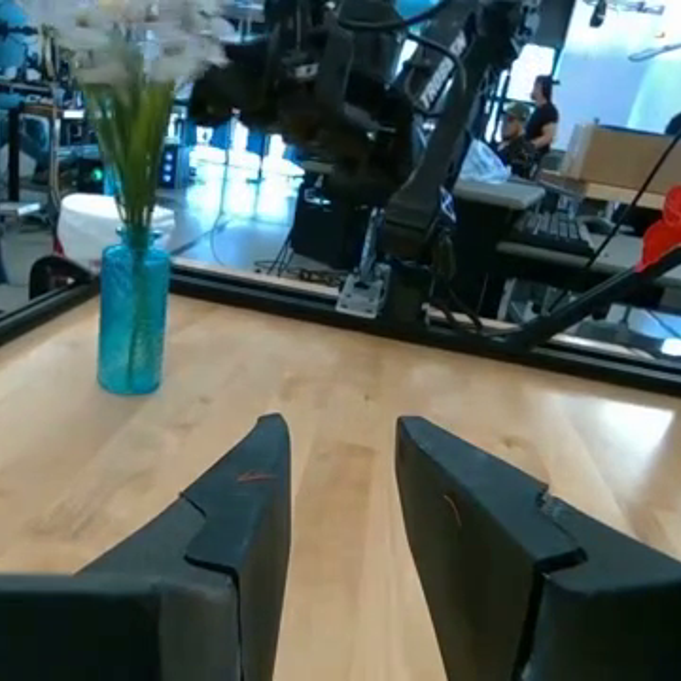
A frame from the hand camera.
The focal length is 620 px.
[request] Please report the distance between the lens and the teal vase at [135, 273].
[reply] 0.495 meters
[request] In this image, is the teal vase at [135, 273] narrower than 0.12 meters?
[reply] Yep
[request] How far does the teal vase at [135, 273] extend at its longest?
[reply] 0.136 meters
